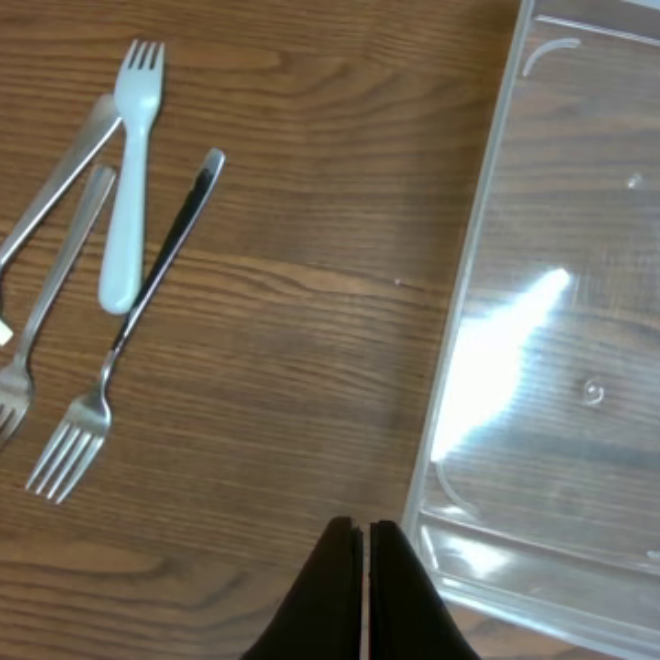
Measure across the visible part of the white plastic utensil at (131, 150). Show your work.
Real size ≈ 15.6 cm
Edges: (114, 312), (143, 42)
Size in pixels = √((143 - 114)² + (312 - 42)²) = 272 px
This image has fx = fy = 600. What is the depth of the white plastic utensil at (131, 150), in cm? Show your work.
Distance = focal length · real size / size in pixels = 600 · 15.6 / 272 = 34.4 cm
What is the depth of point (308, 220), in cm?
32.7
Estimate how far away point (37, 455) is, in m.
0.308
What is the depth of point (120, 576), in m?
0.300
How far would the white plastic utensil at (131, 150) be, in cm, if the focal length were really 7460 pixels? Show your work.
Distance = focal length · real size / size in pixels = 7460 · 15.6 / 272 = 427.9 cm
